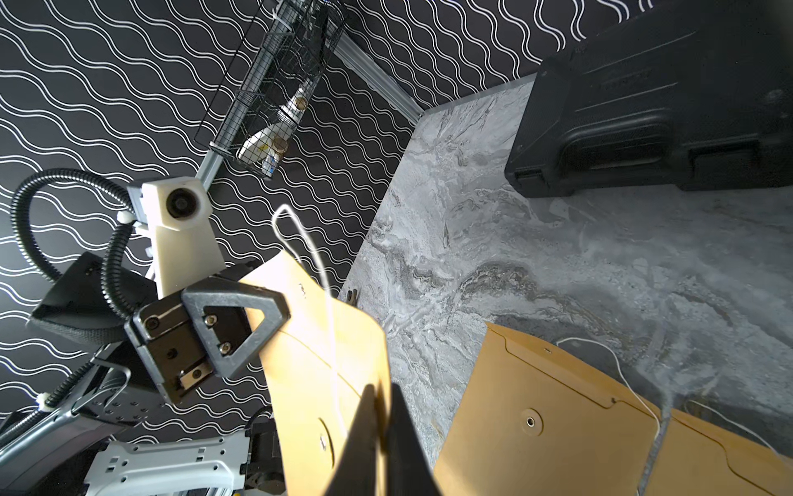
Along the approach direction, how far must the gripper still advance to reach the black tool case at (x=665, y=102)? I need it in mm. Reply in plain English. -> Looks like 222 millimeters.
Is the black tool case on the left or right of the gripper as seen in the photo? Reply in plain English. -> It's right for the black tool case.
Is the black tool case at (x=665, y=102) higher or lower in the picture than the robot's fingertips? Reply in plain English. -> The black tool case at (x=665, y=102) is higher in the picture.
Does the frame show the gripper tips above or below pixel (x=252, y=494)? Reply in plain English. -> In the frame, the gripper tips are above pixel (x=252, y=494).
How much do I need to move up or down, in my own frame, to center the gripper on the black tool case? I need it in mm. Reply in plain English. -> Approximately 82 millimeters up.
